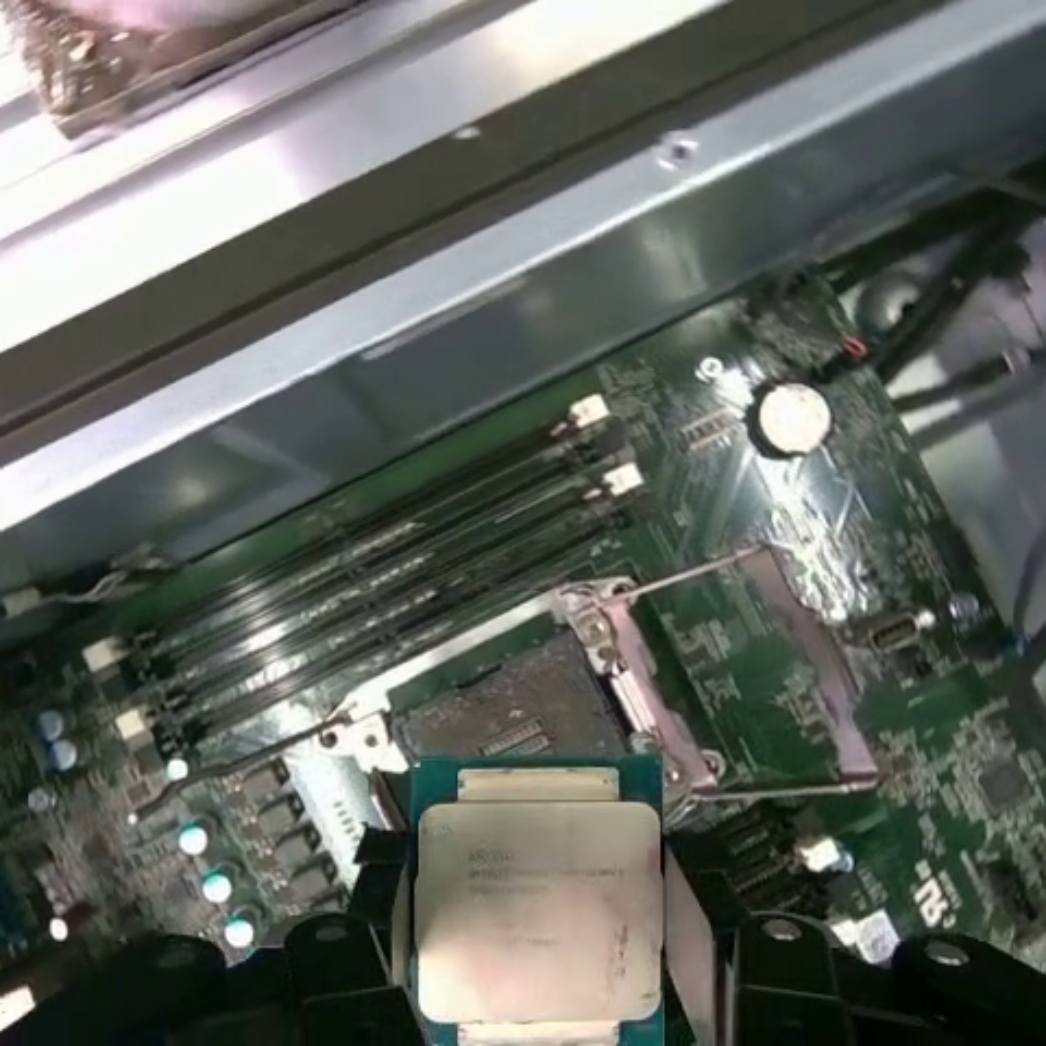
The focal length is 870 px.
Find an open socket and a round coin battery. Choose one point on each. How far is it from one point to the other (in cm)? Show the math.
Open socket: at (502, 722), depth: about 24.7 cm
Round coin battery: at (794, 412), depth: about 24.7 cm
Offset in the image plane: about 12.2 cm
Depth offset = 24.7 - 24.7 = 0.0 cm
Total distance = sqrt(offset in the image plane^2 + depth offset^2) = sqrt(12.2^2 + 0.0^2) = 12.2 cm
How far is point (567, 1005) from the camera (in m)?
0.150
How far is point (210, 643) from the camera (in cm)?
24.8
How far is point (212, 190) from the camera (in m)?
0.273
